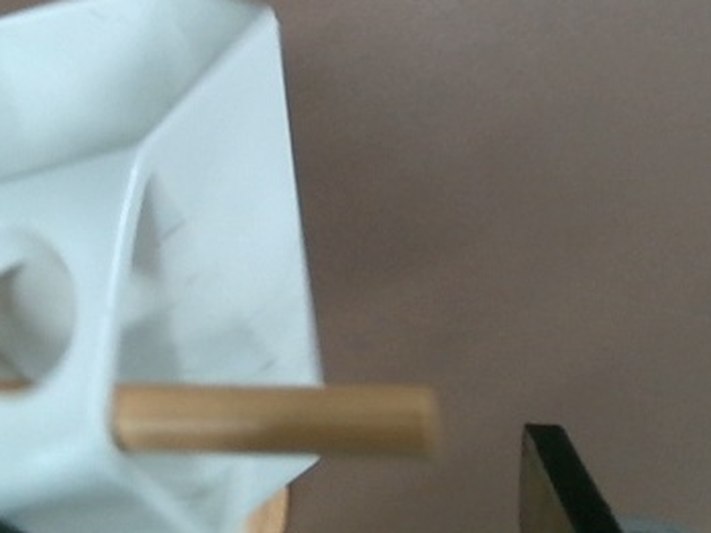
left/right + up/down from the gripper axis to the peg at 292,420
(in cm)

right 0.5 centimeters, then up 3.6 centimeters

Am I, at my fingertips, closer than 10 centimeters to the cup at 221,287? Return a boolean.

true

